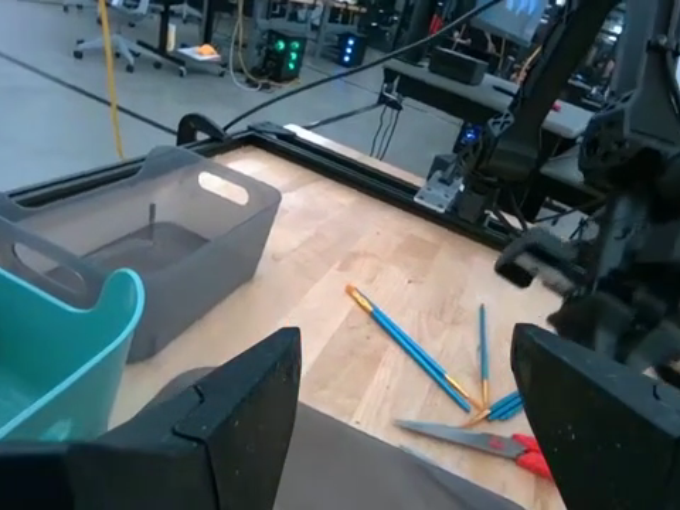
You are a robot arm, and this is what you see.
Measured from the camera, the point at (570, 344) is 3.5 in away.
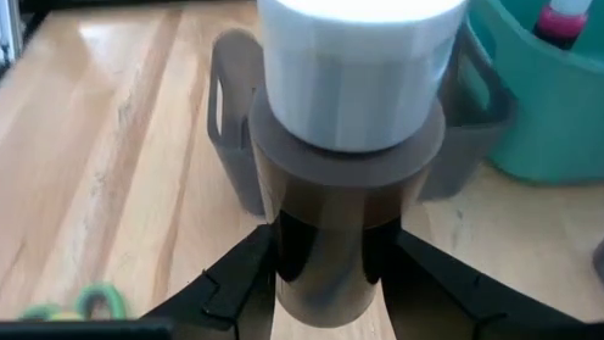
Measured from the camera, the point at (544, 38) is 13.0 in away.
